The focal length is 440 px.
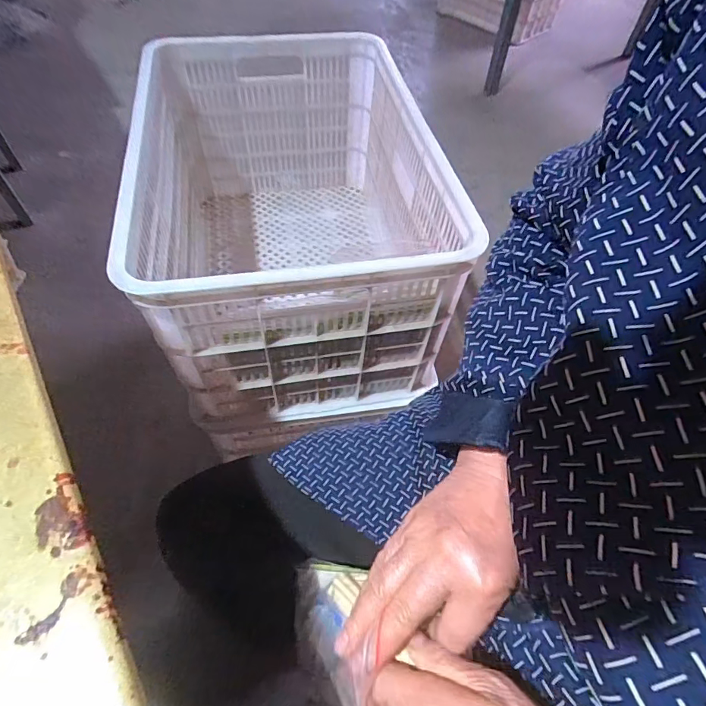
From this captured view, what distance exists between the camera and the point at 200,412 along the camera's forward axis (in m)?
0.695

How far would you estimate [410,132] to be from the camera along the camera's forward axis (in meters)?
0.673

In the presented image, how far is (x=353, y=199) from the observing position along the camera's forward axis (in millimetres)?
1028

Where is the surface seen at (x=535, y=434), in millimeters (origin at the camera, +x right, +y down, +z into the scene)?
(81, 36, 195)

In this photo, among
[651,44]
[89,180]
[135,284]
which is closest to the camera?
[651,44]

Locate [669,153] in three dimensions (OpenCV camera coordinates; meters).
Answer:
(0.134, -0.084, 0.187)

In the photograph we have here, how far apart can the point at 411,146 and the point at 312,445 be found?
486 millimetres

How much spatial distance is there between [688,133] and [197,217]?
0.929m

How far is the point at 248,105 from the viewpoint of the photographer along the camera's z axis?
86.5 centimetres

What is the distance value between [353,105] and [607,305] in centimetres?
87.7

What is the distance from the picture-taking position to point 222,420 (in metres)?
0.701

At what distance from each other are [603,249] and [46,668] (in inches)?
11.98

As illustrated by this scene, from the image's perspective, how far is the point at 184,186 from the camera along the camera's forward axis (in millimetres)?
871

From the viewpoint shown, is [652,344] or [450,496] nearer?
[652,344]

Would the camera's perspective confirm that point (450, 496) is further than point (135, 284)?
No

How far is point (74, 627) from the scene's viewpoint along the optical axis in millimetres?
197

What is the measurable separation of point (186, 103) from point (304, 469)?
0.772 m

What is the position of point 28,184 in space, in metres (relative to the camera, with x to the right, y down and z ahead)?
(-1.038, -0.538, 1.415)

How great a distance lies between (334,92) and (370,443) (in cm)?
76.5

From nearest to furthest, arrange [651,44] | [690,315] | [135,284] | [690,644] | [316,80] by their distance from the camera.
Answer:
[690,644] → [690,315] → [651,44] → [135,284] → [316,80]

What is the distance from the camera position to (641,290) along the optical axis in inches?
7.30

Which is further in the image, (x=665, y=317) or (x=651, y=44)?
(x=651, y=44)

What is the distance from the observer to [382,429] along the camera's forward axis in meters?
0.452
